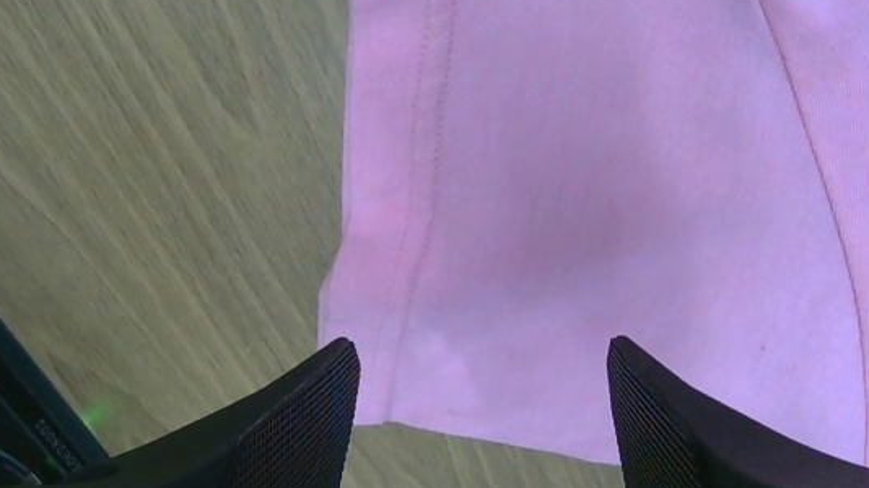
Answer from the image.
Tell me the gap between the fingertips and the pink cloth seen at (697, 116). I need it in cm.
around 8.0 cm

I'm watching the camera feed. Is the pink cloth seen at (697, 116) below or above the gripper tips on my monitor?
above

